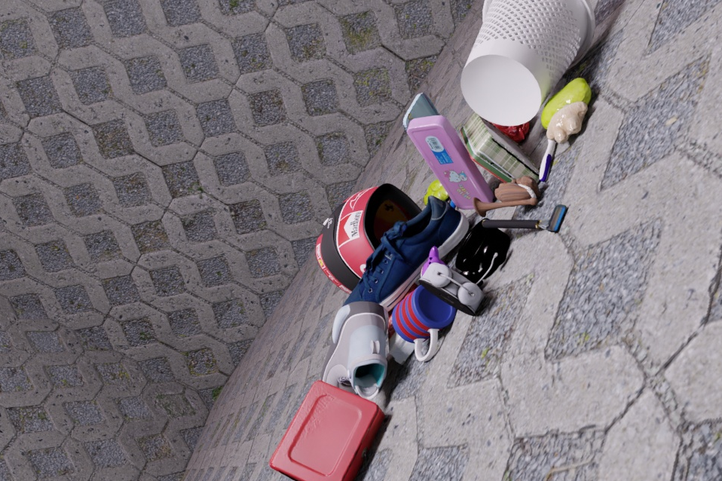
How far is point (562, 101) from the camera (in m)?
1.02
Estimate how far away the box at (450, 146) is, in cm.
117.7
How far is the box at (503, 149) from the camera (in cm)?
112.9
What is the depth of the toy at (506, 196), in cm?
102.9
